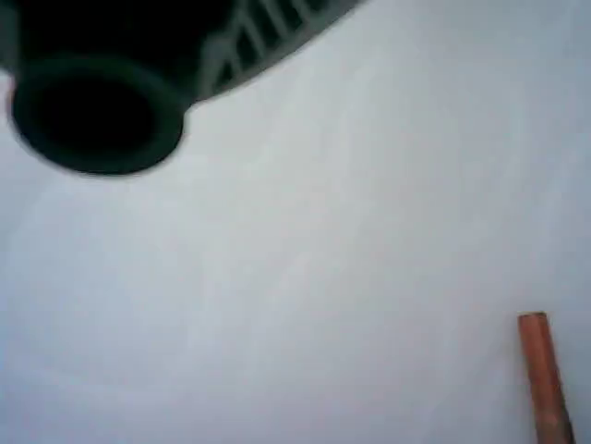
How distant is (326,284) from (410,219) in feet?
0.227

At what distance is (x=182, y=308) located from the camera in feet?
0.886

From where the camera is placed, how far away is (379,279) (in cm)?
27.3

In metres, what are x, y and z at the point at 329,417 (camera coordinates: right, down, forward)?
(0.016, 0.130, 0.279)

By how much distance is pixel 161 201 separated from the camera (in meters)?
0.266

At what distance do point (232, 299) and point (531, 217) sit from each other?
0.665ft

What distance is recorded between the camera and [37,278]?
10.46 inches

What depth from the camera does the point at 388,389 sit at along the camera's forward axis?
0.279m

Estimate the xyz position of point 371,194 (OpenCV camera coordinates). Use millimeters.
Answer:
(43, -18, 269)

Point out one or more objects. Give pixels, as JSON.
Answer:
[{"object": "black sleeve", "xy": [93, 116]}, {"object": "copper shank", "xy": [543, 370]}]

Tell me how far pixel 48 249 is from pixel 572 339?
349 millimetres

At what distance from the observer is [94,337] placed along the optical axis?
10.62 inches

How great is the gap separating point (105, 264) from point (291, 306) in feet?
0.400

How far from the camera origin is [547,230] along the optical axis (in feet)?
0.903

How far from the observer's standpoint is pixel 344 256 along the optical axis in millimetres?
272
